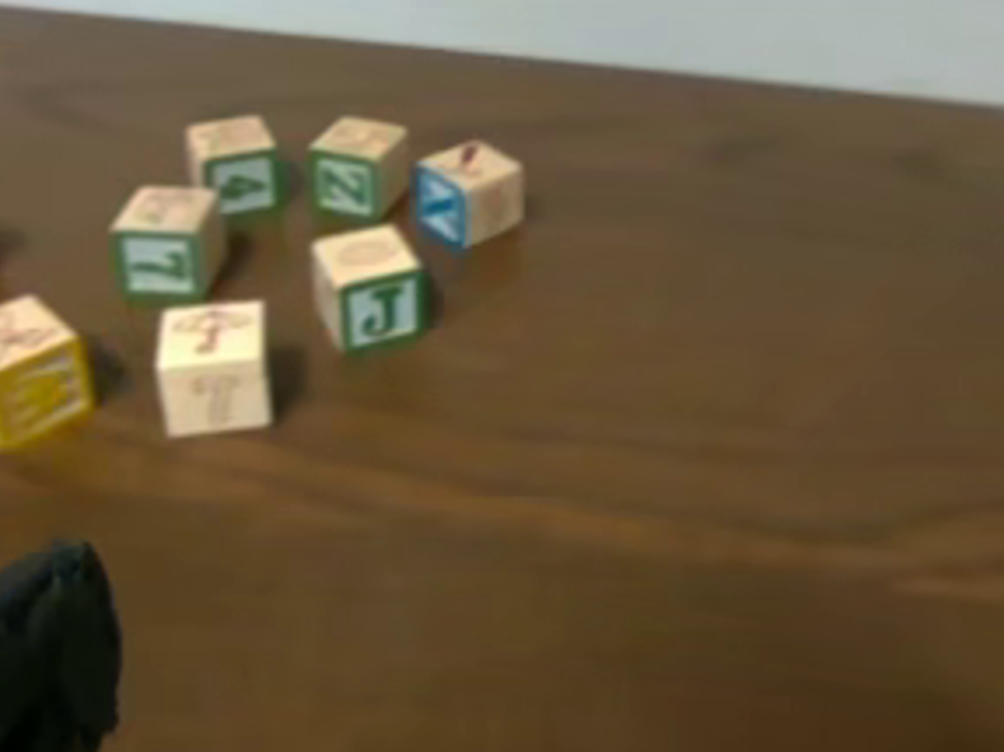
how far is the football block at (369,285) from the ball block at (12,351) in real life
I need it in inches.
That's roughly 4.1 in.
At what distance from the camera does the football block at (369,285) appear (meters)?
About 0.377 m.
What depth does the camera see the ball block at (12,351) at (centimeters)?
Approximately 32.7 cm.
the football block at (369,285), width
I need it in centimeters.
I'd say 3.6 cm.
